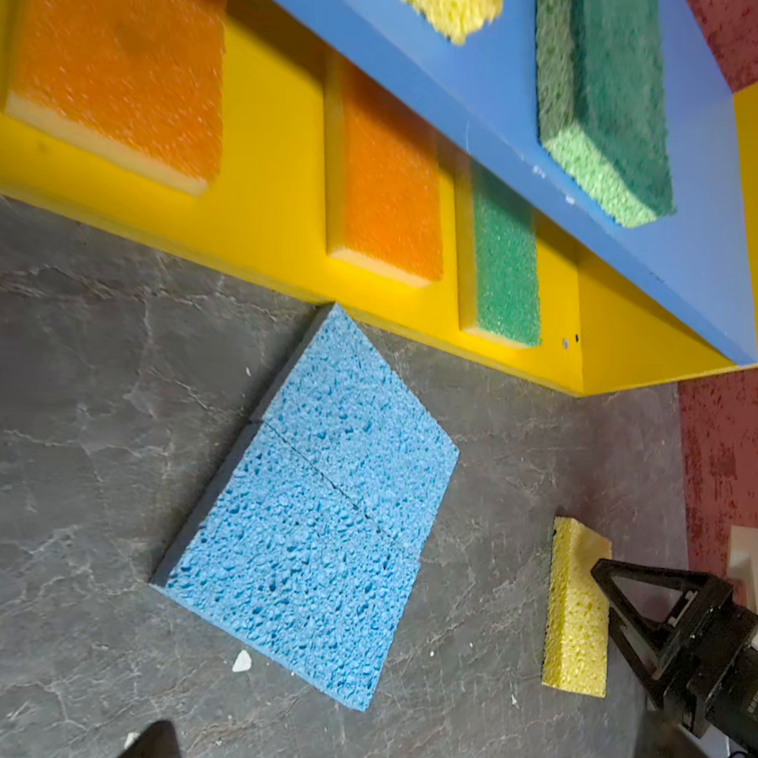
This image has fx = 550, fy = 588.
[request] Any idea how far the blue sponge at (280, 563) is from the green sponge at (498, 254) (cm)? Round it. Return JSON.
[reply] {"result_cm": 24}
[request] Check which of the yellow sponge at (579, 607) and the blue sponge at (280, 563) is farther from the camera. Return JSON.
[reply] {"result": "yellow sponge"}
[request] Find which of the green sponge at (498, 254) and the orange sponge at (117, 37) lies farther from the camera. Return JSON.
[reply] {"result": "green sponge"}
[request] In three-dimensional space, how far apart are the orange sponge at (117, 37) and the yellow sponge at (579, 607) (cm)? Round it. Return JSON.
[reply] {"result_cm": 43}
